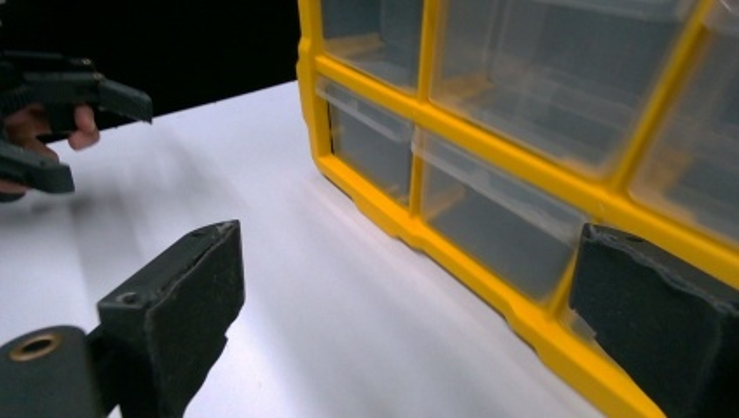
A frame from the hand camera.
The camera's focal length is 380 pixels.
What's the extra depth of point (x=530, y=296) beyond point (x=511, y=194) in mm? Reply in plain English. Approximately 36 mm.
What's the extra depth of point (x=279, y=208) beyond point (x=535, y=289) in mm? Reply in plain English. Approximately 124 mm.
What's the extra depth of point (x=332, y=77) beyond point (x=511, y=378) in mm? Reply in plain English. Approximately 79 mm.
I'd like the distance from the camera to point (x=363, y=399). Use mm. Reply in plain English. Around 217 mm.
